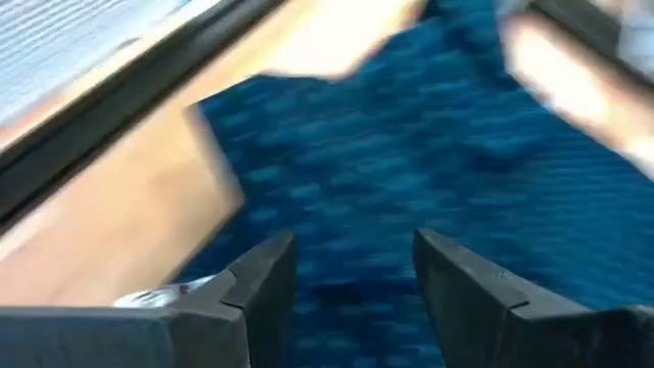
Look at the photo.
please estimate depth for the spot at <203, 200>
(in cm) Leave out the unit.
18.0
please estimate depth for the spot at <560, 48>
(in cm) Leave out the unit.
33.1
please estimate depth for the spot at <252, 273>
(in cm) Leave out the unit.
7.1
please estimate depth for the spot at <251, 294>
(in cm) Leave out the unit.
6.2
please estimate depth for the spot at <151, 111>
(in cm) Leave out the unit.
19.0
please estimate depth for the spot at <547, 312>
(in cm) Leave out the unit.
5.7
